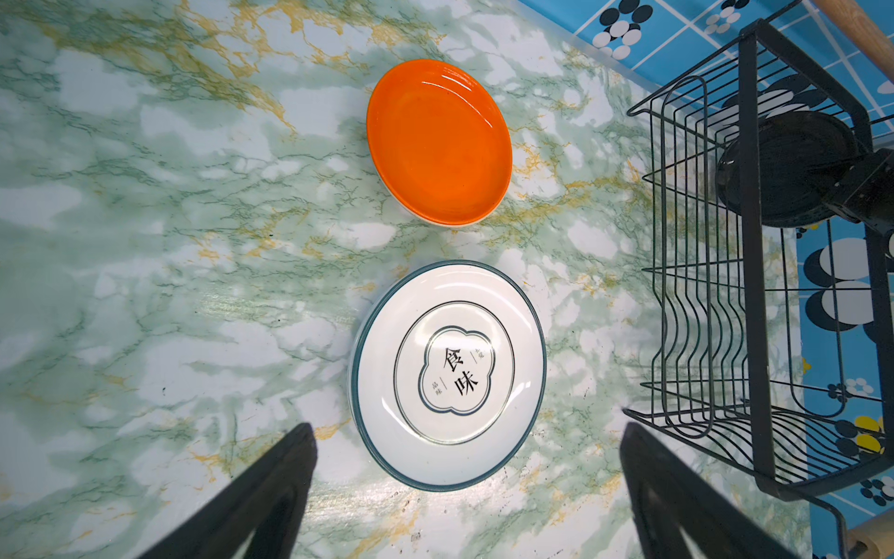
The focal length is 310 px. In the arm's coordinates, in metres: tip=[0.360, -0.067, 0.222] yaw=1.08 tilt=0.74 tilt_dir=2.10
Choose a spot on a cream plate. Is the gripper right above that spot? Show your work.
Cream plate: pixel (448, 357)
Going straight down, the gripper lands at: (368, 360)
Error right in the picture: about 0.072 m
Error up in the picture: about -0.003 m
Picture right, in the arm's axes = (cos(yaw), sin(yaw)) = (cos(1.08), sin(1.08)) = (0.471, 0.882)
Picture up, in the arm's axes = (-sin(yaw), cos(yaw)) = (-0.882, 0.471)
Move = error right * picture right + error up * picture up = 0.072 * (0.471, 0.882) + (-0.003) * (-0.882, 0.471) = (0.037, 0.062) m
Target = tip + move = (0.360, -0.067) + (0.037, 0.062) = (0.397, -0.005) m
Distance to move = sqrt(0.037^2 + 0.062^2) = 0.072 m
Lined up (within 0.02 m)? 0.072 >= 0.02, so no
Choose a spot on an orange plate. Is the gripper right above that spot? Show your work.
Orange plate: pixel (436, 125)
Going straight down, the gripper lands at: (368, 360)
Error right in the picture: about 0.062 m
Error up in the picture: about 0.212 m
Picture right, in the arm's axes = (cos(yaw), sin(yaw)) = (cos(1.08), sin(1.08)) = (0.471, 0.882)
Picture up, in the arm's axes = (-sin(yaw), cos(yaw)) = (-0.882, 0.471)
Move = error right * picture right + error up * picture up = 0.062 * (0.471, 0.882) + 0.212 * (-0.882, 0.471) = (-0.158, 0.155) m
Target = tip + move = (0.360, -0.067) + (-0.158, 0.155) = (0.202, 0.088) m
Distance to move = sqrt((-0.158)^2 + 0.155^2) = 0.221 m
Lined up (within 0.02 m)? 0.221 >= 0.02, so no
